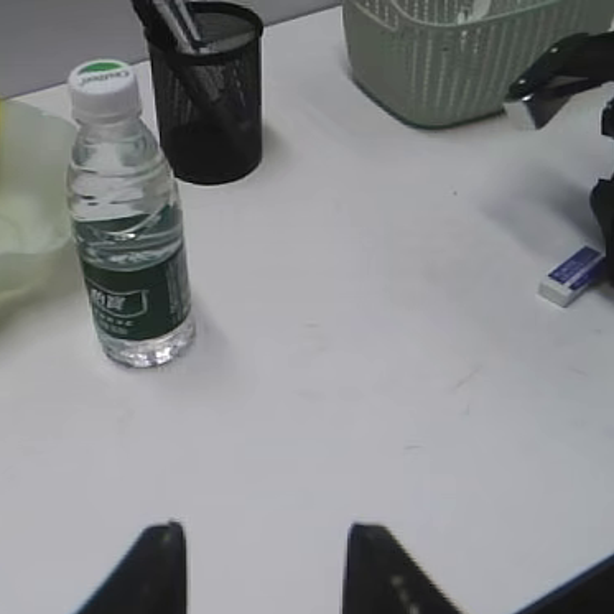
Query: From the viewpoint of someone facing the lens, which side is the bottle at column 122, row 193 on when compared to the blue-and-white eraser, left or right?
Result: right
Query: Would someone who claims the blue-and-white eraser lies left of the image centre be mistaken?
Result: yes
Query: Which way should a virtual pan shift the view, right or left, so that the bottle at column 122, row 193 drifts toward the centre?
Result: left
